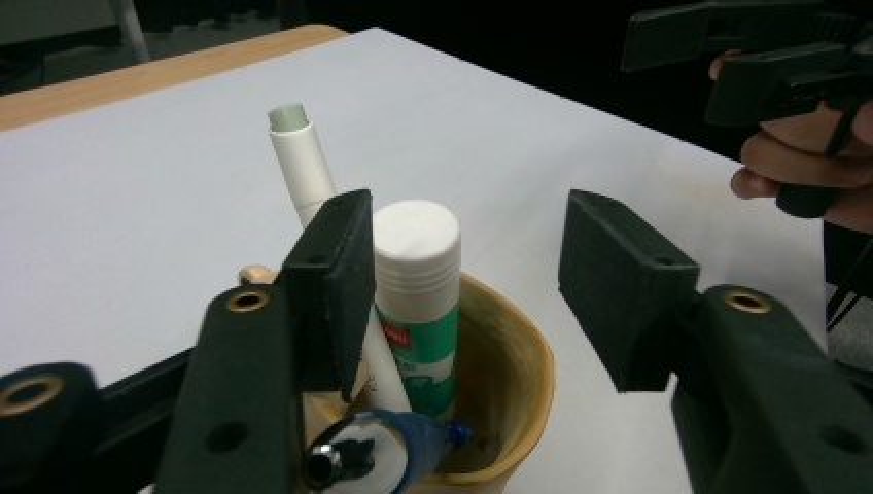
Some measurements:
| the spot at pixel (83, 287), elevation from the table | 0 mm. |
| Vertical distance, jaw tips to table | 108 mm. |
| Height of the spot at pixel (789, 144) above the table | 94 mm. |
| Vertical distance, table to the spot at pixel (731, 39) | 131 mm. |
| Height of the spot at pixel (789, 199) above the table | 65 mm. |
